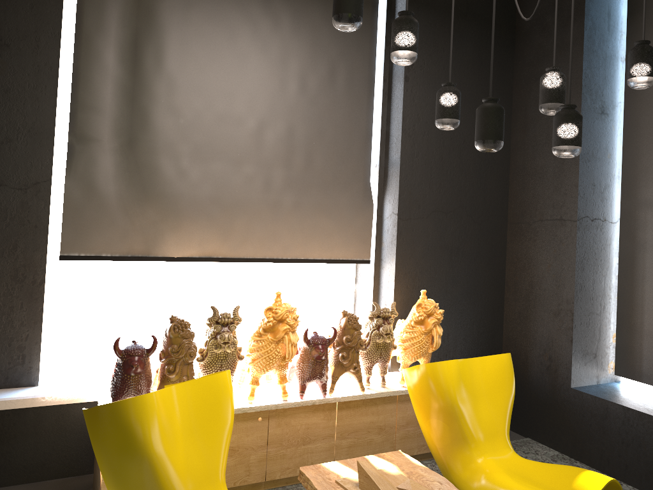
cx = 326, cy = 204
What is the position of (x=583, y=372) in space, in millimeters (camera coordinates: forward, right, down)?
(4137, 1883, 1238)

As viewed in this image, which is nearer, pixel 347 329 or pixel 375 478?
pixel 375 478

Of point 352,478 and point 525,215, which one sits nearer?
point 352,478

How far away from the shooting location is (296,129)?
4.08m

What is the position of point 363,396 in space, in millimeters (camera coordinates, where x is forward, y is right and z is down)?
(3574, 236, 1219)

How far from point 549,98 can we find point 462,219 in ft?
5.98

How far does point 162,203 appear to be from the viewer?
3615mm

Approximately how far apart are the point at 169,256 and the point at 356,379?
4.73 ft

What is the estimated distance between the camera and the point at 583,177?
13.6ft

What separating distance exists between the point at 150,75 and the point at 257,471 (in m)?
2.51

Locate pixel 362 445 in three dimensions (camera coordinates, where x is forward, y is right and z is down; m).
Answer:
(3.61, 0.23, 1.54)

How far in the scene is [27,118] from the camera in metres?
3.29

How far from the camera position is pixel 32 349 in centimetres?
330

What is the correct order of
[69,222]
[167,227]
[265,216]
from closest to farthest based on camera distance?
1. [69,222]
2. [167,227]
3. [265,216]

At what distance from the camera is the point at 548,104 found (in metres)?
23.6

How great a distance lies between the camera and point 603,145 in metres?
4.25

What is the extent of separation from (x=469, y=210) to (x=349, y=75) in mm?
1442

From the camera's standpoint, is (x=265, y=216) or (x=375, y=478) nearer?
(x=375, y=478)

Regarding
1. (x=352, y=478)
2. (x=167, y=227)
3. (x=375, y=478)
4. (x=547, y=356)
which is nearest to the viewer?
(x=375, y=478)

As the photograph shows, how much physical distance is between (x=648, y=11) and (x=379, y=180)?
2344mm

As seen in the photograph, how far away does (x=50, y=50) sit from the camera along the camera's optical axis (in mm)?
3349

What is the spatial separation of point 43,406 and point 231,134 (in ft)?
6.66

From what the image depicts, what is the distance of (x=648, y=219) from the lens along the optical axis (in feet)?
13.4
